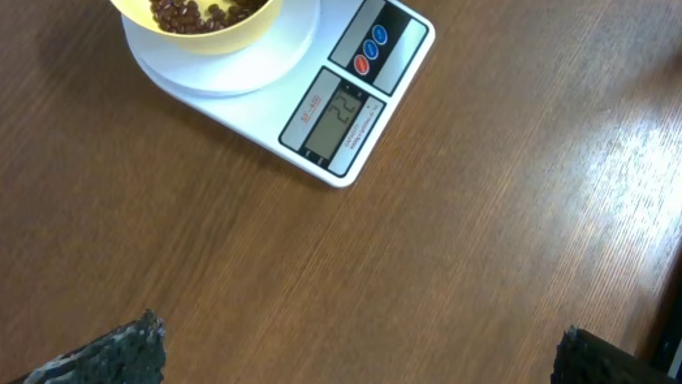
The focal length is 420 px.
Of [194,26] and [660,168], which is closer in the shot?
[194,26]

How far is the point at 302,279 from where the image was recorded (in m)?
0.310

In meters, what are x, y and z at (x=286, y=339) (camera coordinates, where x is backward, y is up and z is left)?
(-0.302, -0.105, 0.038)

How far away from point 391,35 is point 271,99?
105 millimetres

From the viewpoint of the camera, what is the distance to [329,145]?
31.1 centimetres

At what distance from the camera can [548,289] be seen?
1.007 feet

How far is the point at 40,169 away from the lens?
1.076ft

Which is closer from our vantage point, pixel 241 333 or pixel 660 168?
pixel 241 333

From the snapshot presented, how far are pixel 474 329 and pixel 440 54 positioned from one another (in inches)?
8.63

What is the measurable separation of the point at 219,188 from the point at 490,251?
210 mm

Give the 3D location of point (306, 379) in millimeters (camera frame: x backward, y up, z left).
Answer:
(-297, -132, 24)

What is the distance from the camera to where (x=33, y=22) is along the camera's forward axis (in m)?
0.352

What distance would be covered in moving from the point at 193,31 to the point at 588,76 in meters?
0.311

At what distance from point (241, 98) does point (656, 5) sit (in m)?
0.363

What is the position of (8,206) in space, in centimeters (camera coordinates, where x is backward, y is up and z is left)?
(-32.3, -1.1, 24.4)

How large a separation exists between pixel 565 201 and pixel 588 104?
85 millimetres

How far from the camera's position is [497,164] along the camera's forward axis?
32.6 cm

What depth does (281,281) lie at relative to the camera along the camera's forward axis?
31.0cm

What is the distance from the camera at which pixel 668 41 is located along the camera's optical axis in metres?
0.346

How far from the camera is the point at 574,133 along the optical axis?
33.0 cm
